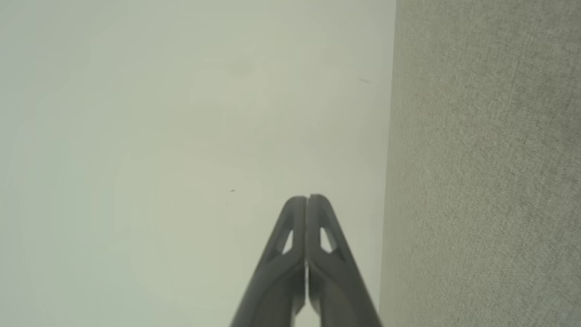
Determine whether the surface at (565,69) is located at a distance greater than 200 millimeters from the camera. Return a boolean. False
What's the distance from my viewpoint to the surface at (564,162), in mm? ~153 millimeters
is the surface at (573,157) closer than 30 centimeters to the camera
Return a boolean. True
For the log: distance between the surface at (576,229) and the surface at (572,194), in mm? ~16 millimeters
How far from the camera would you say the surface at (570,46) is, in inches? ~5.8 inches
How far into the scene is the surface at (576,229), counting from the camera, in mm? ~147 millimeters
